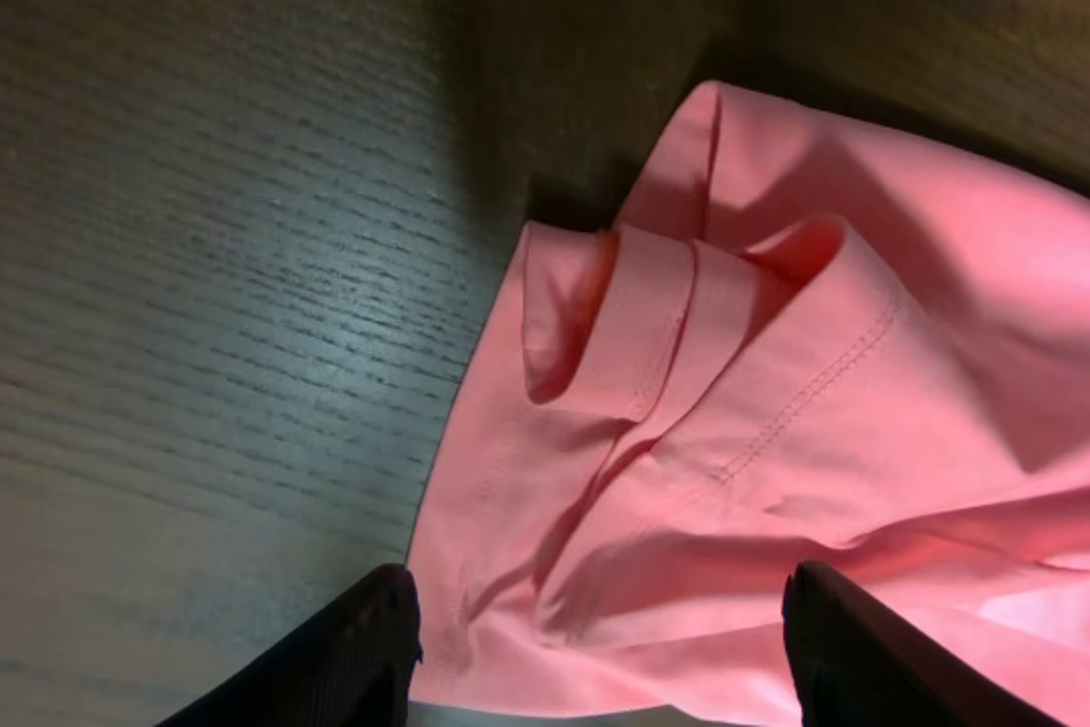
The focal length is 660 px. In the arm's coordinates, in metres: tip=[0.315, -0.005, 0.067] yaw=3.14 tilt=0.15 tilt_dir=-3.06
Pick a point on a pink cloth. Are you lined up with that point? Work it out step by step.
Pink cloth: at (877, 366)
Where the gripper would land: (560, 406)
Error right in the picture ~ 0.070 m
Error up in the picture ~ 0.009 m
Picture right, in the arm's axes = (cos(yaw), sin(yaw)) = (cos(3.14), sin(3.14)) = (-1.000, 0.002)
Picture up, in the arm's axes = (-sin(yaw), cos(yaw)) = (-0.002, -1.000)
Move = error right * picture right + error up * picture up = 0.070 * (-1.000, 0.002) + 0.009 * (-0.002, -1.000) = (-0.070, -0.009) m
Target = tip + move = (0.315, -0.005) + (-0.070, -0.009) = (0.245, -0.014) m
Length of the move = sqrt((-0.070)**2 + (-0.009)**2) = 0.071 m
Lined up (within 0.02 m)? 0.071 >= 0.02, so no
